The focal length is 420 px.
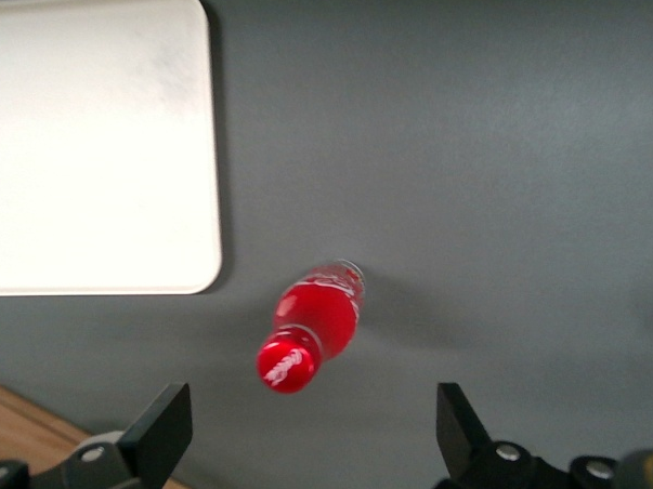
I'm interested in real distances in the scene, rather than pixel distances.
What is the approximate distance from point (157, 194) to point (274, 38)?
169 millimetres

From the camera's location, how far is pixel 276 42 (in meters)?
0.352

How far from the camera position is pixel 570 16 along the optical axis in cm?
32.4

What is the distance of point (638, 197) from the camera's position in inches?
12.89

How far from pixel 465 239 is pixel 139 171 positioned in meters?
0.291

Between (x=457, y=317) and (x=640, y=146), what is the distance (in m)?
0.199

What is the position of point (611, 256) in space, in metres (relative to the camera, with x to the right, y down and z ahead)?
(0.233, 0.010, 0.333)

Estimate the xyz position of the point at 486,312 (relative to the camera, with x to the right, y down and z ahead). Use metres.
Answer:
(0.135, 0.057, 0.349)

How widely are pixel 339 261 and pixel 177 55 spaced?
0.227 m

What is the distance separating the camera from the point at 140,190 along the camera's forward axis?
1.234 ft

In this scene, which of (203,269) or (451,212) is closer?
(451,212)

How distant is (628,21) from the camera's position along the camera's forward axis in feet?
1.047

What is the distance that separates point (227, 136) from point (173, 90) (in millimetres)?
63

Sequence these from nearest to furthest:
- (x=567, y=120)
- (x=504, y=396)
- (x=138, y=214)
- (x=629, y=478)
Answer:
1. (x=629, y=478)
2. (x=567, y=120)
3. (x=504, y=396)
4. (x=138, y=214)

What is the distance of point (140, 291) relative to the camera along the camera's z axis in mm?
384

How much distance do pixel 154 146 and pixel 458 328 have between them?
1.014 feet

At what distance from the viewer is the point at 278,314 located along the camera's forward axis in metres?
0.230

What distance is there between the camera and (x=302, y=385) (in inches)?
7.34

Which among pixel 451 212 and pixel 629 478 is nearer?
pixel 629 478

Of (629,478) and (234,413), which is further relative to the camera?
(234,413)

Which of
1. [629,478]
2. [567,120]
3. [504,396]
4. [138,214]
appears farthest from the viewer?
[138,214]

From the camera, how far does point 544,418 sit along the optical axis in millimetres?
349

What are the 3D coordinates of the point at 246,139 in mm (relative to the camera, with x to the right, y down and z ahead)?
(-69, -91, 362)
